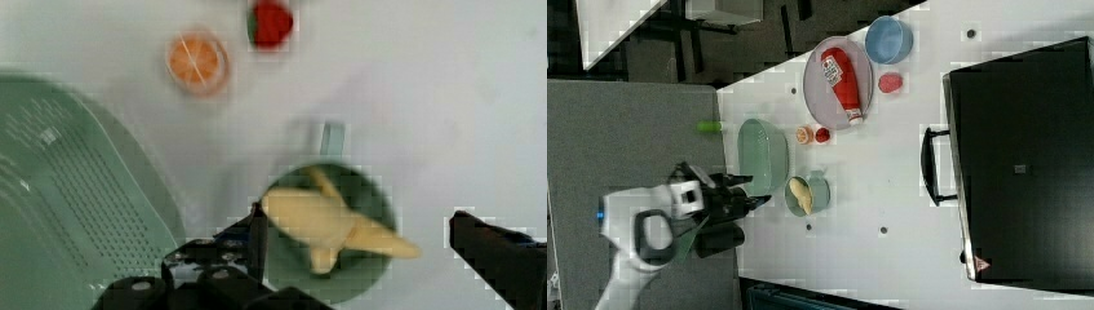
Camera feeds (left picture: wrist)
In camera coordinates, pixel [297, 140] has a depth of 386 mm.
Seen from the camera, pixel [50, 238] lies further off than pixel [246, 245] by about 252 mm.
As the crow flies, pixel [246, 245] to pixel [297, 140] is 269 mm.
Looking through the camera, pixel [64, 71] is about 392 mm away.
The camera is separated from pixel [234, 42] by 387 mm.
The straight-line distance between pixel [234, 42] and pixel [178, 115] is 90 mm.
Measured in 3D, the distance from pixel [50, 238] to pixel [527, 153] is 455 mm.
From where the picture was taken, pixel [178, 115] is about 393 mm away.
